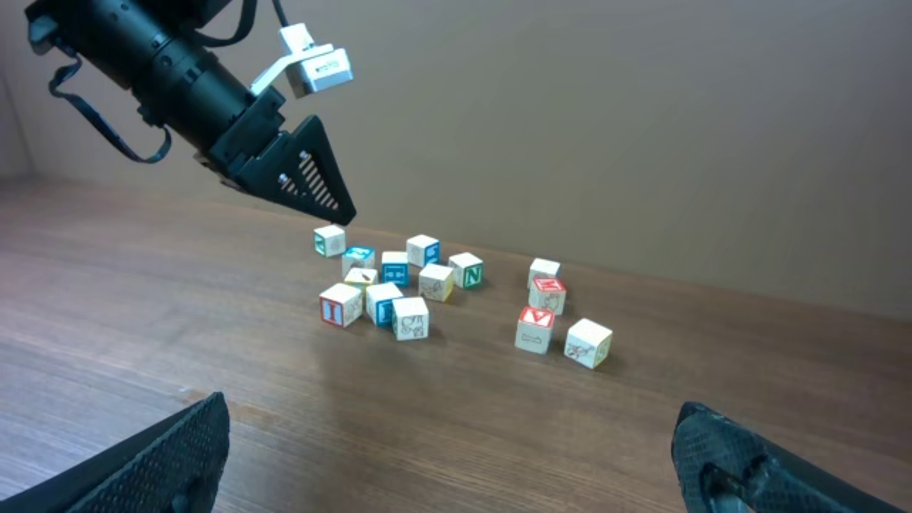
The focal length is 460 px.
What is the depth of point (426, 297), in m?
0.516
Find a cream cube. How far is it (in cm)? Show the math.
Pixel: (587, 346)
Opposite edges: (567, 334), (607, 352)
Size in the image = √((607 - 567)² + (352 - 334)²) = 44 px
Physical size ≈ 4.0 cm
Distance from the camera = focal length × physical size / size in the image = 460 × 4.0 / 44 = 41.8 cm
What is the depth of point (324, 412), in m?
0.354
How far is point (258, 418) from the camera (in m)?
0.344
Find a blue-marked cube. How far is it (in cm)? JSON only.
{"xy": [394, 272], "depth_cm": 53.1}
